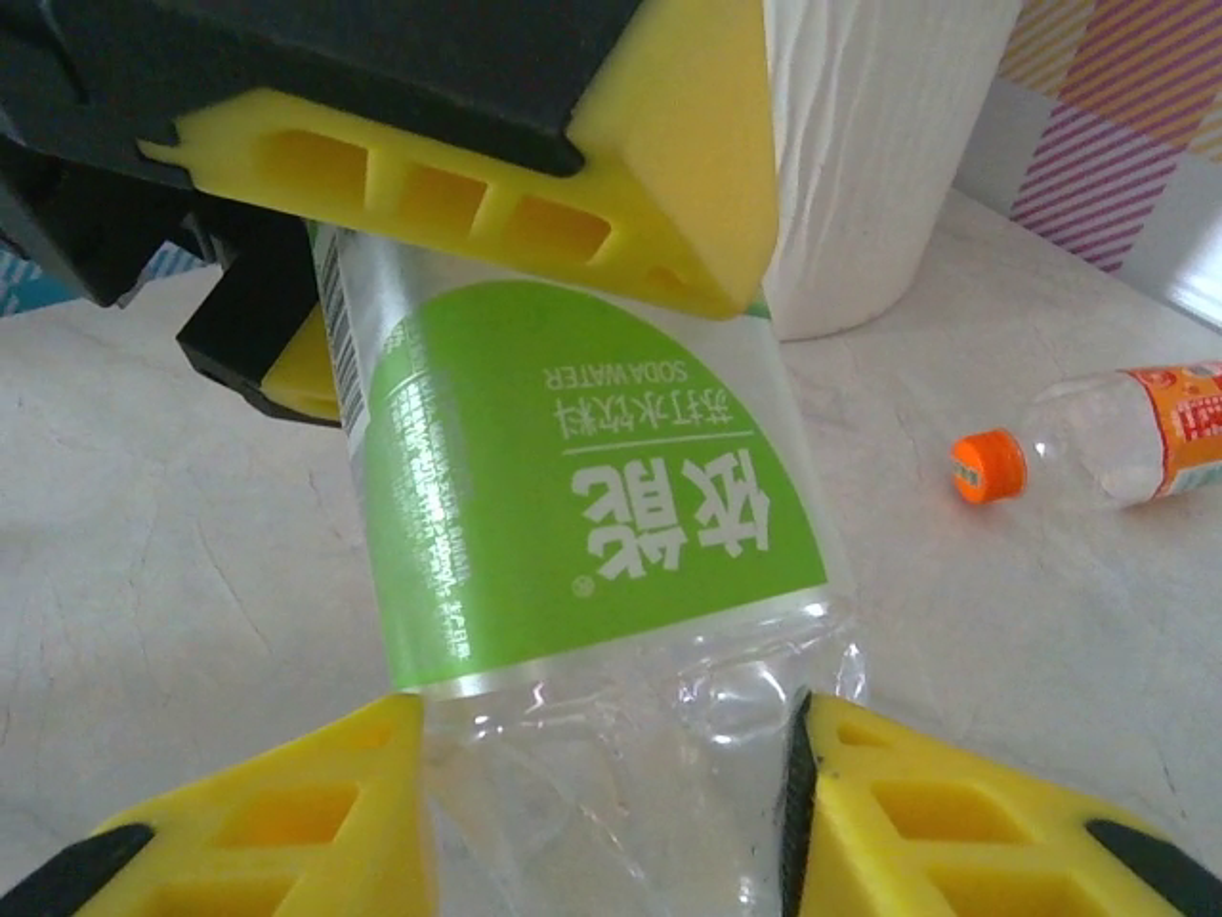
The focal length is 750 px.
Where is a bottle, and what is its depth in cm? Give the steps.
Location: (1127, 438)
Endpoints: (1083, 376), (1097, 507)
Apparent span = sqrt((1097 - 1083)^2 + (507 - 376)^2) = 132 px
Physical span ≈ 5.8 cm
Distance = focal length * physical span / apparent span = 750 * 5.8 / 132 = 33.0 cm
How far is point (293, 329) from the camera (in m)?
0.134
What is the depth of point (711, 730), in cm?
8.2
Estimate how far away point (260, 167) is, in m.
0.068
